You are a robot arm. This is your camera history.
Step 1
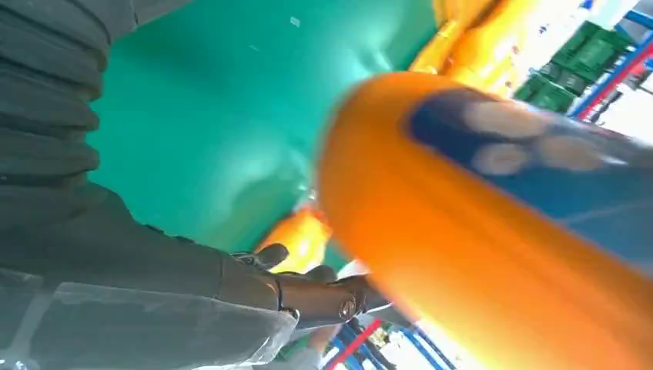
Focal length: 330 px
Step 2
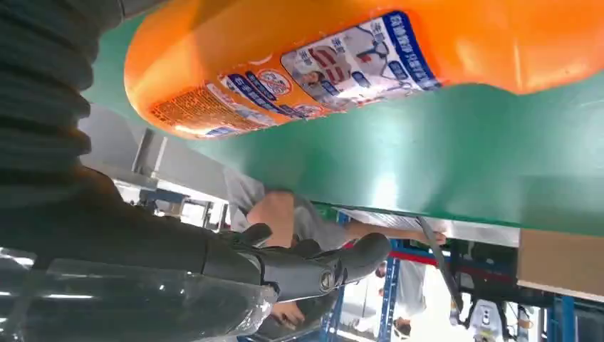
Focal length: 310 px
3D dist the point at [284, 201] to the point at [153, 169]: 676 mm
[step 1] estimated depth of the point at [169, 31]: 184 mm
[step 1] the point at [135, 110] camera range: 201 mm
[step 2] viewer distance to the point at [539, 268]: 646 mm
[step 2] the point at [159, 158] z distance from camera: 1247 mm
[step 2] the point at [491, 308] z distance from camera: 2824 mm
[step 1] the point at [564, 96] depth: 2447 mm
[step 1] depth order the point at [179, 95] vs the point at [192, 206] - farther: The point at [192, 206]
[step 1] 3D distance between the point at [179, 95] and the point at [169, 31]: 42 mm
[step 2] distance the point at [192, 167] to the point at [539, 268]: 1248 mm
